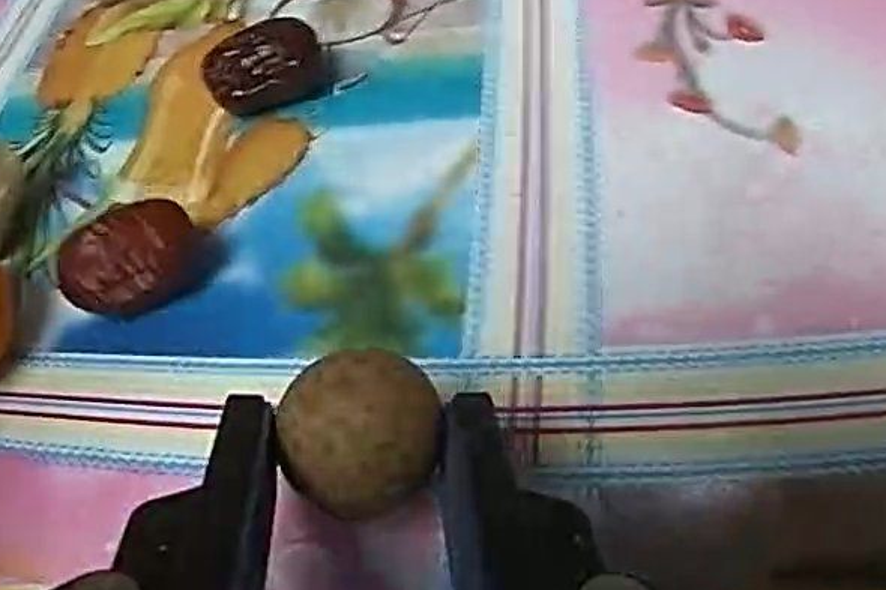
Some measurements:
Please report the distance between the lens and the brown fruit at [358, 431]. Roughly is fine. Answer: 10 centimetres
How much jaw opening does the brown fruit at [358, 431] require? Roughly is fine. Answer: 2 centimetres
